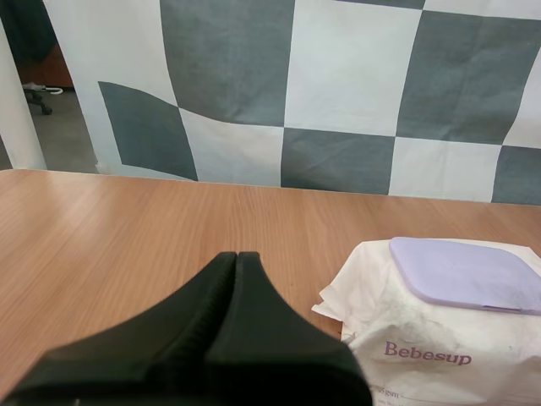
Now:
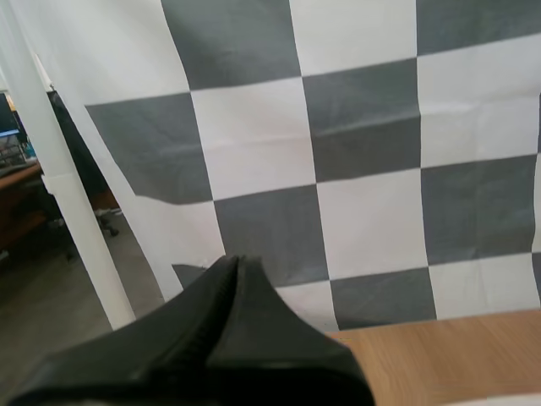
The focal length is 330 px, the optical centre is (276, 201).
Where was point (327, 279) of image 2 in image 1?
[281, 126]
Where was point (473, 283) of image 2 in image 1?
[435, 166]
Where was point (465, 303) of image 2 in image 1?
[421, 185]
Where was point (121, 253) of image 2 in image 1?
[52, 132]
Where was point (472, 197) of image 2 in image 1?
[465, 64]
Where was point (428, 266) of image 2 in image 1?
[395, 137]
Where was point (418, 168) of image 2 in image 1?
[420, 10]
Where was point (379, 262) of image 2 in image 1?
[345, 119]
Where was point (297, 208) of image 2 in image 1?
[266, 23]
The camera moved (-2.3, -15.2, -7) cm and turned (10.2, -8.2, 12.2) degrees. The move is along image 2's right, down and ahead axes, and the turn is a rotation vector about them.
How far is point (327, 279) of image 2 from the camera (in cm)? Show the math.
In image 1: (281, 126)
Lens distortion: small
Corrected for the turn = (281, 126) rotated by (-10.2, 8.2, -12.2) degrees = (318, 181)
Shift in y = 181 − 279 = -98 px
Pixels from centre = 181 − 201 = -20 px
Depth = (focal length × move down − pixels from centre × move ahead) / shift = (330 × (-15.2) − (-20) × (-7)) / (-98) = (-5016 − 140) / (-98) = -5156 / (-98) = 52.6 cm
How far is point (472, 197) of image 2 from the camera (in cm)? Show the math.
In image 1: (465, 64)
Lens distortion: small
Corrected for the turn = (465, 64) rotated by (-10.2, 8.2, -12.2) degrees = (488, 78)
Shift in y = 78 − 197 = -119 px
Pixels from centre = 78 − 201 = -123 px
Depth = (focal length × move down − pixels from centre × move ahead) / shift = (330 × (-15.2) − (-123) × (-7)) / (-119) = (-5016 − 861) / (-119) = -5877 / (-119) = 49.4 cm
